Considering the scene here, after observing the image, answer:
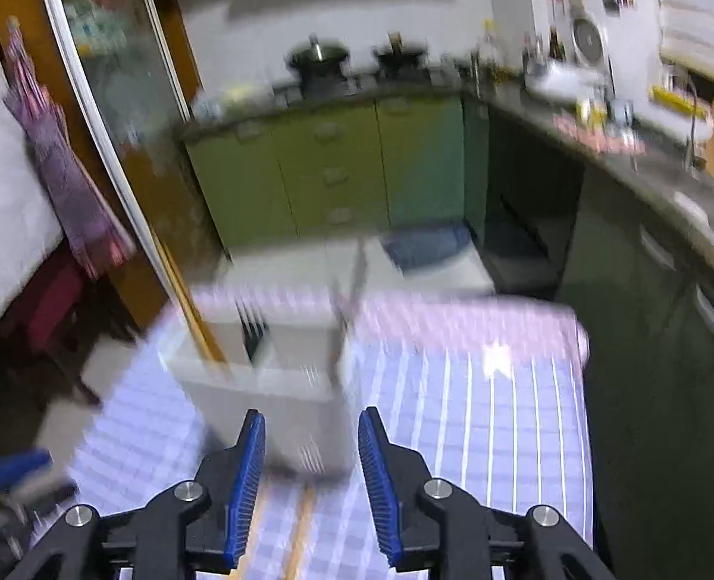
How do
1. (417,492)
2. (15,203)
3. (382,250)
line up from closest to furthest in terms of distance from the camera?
(417,492) → (15,203) → (382,250)

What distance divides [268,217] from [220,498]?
5.956 feet

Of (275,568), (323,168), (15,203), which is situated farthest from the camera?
(323,168)

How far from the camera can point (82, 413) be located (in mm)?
1224

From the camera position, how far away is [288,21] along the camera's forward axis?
62.13 inches

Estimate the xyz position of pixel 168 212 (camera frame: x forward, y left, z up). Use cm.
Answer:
(133.6, 75.3, 33.6)

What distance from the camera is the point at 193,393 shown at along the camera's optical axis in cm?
25.0

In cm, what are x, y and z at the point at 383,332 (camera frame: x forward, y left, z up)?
(45.7, -3.3, -5.3)

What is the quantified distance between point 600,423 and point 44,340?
6.033 feet

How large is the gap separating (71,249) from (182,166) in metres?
0.658

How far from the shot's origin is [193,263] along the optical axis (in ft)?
4.990

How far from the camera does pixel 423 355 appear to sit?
423 millimetres

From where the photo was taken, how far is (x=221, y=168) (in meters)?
1.580

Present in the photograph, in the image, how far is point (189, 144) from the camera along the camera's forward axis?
1478 mm

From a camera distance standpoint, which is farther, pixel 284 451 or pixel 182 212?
pixel 182 212

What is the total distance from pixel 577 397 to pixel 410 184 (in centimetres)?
152.1

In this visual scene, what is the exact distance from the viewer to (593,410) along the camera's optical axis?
0.814 metres

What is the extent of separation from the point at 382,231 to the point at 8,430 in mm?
2254

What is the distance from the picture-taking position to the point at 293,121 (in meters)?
1.483

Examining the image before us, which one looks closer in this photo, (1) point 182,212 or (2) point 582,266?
(2) point 582,266

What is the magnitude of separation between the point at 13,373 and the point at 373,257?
1863 mm

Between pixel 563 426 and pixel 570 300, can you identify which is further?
pixel 570 300

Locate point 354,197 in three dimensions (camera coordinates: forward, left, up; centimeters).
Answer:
(176.7, 0.6, 45.3)
